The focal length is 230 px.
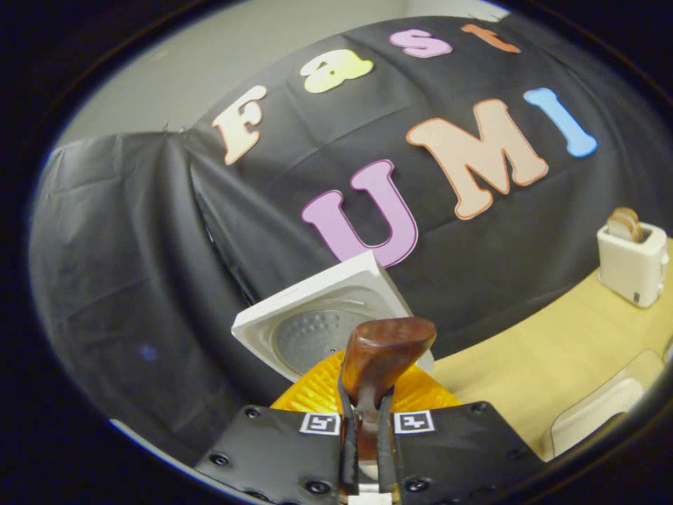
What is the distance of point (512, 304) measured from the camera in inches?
19.05

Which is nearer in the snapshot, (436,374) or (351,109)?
(436,374)

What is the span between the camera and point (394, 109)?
466mm

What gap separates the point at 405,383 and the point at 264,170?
2.072 ft

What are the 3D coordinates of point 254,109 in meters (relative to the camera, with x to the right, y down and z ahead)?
(-0.279, -0.512, 0.542)

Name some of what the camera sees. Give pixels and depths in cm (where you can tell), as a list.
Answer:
- spoon [379, 358]: 6.5 cm
- lid [322, 330]
- toaster [631, 263]

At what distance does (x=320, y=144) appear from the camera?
1.730 feet

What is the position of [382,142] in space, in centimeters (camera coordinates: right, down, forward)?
(10.7, -31.6, 49.5)

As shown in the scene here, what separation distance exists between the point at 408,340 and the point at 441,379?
0.506m

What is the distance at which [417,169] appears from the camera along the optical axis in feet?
1.600

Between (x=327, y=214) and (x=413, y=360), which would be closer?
(x=413, y=360)

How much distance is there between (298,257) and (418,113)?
552mm

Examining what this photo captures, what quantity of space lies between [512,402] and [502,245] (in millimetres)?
437

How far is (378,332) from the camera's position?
6.9 cm

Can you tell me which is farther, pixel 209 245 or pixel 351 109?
pixel 209 245

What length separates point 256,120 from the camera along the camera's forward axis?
54.6cm

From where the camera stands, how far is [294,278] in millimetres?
621

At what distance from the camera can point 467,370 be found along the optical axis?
37.9 cm
